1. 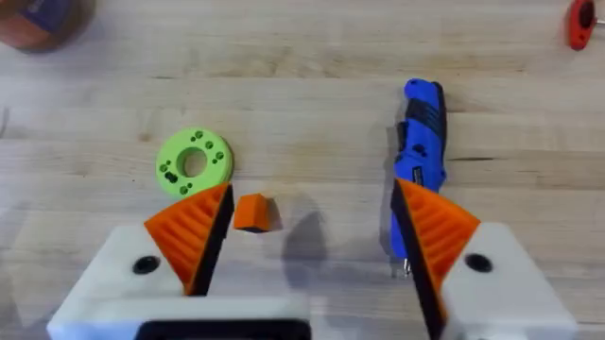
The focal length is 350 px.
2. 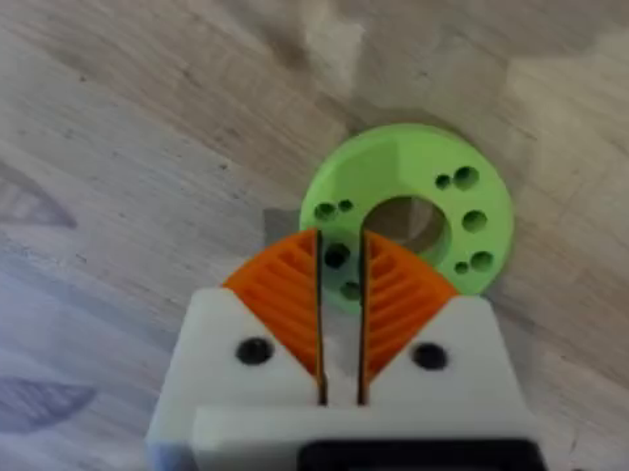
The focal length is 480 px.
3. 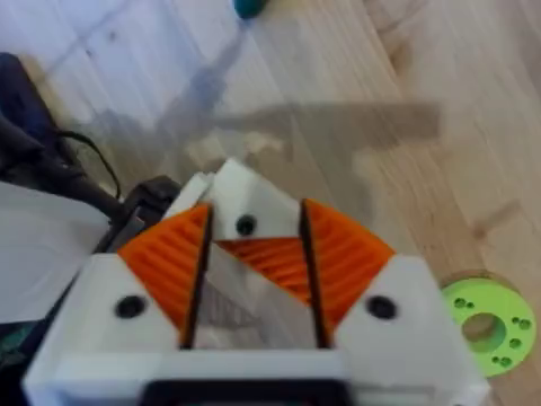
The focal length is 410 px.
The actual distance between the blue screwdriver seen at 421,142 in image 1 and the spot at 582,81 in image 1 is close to 0.23 m.
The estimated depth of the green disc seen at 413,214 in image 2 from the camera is 0.21 m.
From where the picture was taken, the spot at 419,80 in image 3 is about 0.35 m away.
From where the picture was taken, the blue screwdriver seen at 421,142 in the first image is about 0.38 m away.
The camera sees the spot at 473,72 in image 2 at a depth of 0.19 m.
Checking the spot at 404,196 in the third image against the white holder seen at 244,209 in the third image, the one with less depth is the white holder seen at 244,209 in the third image.
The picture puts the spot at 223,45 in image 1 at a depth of 0.47 m.
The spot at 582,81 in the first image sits 0.42 m from the camera.
